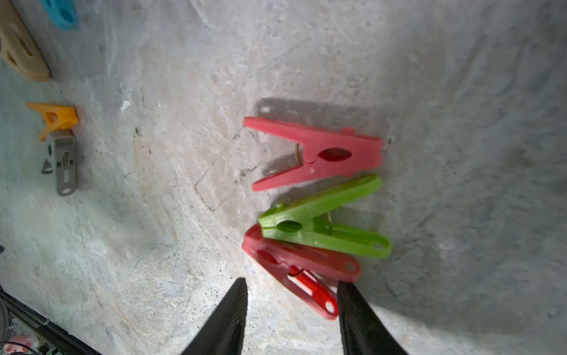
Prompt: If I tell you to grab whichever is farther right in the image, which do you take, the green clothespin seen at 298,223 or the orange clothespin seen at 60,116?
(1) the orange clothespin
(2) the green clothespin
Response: (2) the green clothespin

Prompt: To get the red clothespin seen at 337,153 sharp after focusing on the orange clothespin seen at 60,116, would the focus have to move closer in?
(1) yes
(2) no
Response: (1) yes

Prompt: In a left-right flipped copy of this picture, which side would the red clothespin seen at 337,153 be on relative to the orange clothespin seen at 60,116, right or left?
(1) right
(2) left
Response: (2) left

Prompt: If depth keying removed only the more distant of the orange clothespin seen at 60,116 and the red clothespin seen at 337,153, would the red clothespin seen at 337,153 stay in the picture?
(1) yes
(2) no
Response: (1) yes

